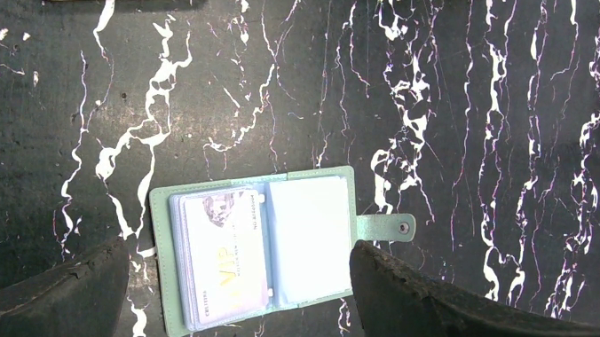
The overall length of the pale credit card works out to 3.5 inches.
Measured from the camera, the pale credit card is 10.3 inches away.
